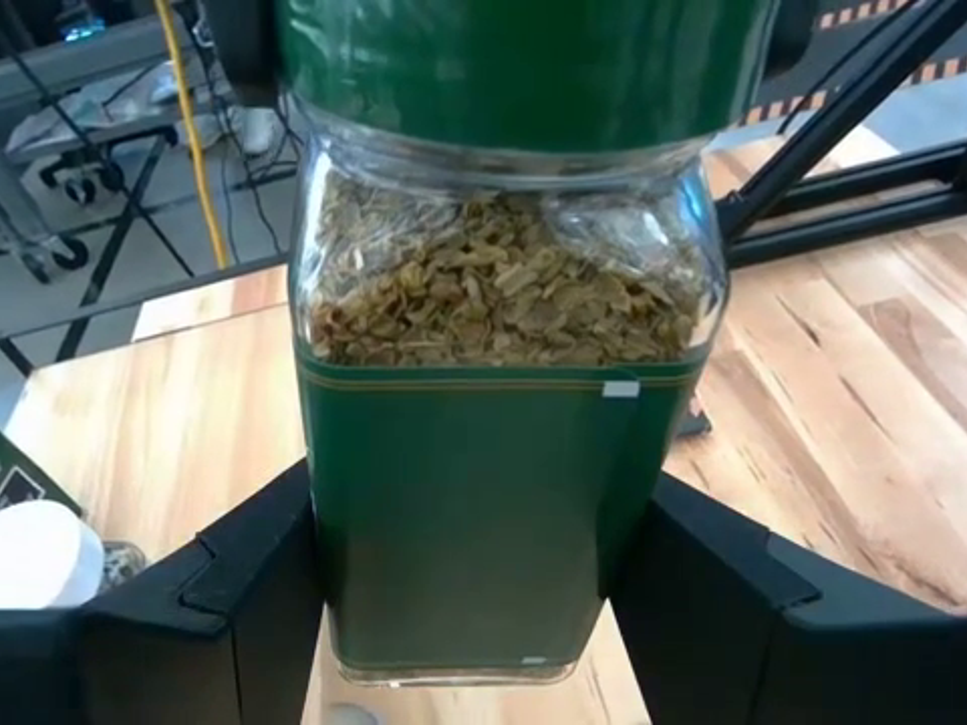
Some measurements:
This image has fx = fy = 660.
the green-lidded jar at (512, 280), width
I'd estimate 41 millimetres.
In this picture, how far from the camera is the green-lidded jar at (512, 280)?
I'd estimate 63 millimetres.
